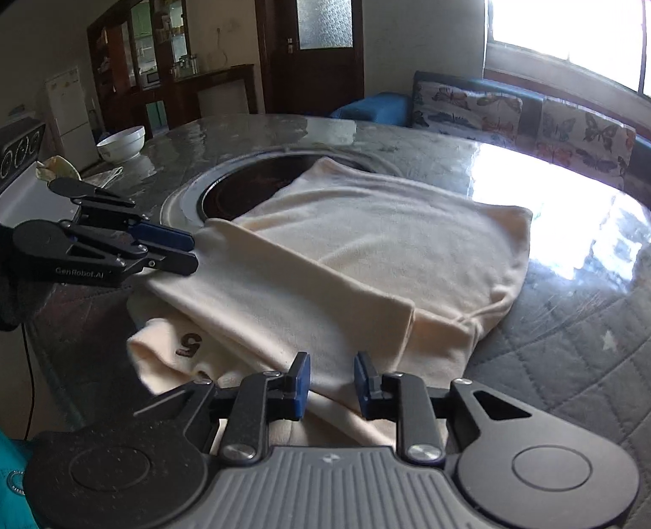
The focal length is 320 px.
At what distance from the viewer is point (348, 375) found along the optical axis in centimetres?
16.3

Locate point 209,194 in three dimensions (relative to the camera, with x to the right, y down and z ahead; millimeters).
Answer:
(-160, -98, 408)

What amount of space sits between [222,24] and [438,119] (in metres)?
2.017

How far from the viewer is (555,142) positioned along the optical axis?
130.0cm

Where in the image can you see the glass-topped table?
(586,313)

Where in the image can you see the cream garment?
(374,262)

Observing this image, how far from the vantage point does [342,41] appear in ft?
6.701

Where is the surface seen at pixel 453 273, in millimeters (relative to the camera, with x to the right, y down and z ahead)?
(104, 7, 243)

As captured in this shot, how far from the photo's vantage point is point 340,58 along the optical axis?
2.026m

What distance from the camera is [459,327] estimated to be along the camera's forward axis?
7.07 inches

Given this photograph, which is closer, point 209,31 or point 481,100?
point 481,100

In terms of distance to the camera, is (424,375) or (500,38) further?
(500,38)

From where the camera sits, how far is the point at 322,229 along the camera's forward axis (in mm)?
306

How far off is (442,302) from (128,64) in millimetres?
4820

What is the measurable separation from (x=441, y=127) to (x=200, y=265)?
1.633 metres

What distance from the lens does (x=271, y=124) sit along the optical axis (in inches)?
26.87

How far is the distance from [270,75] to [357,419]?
8.884ft

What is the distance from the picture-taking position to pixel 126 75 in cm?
303.5

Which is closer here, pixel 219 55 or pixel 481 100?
pixel 481 100
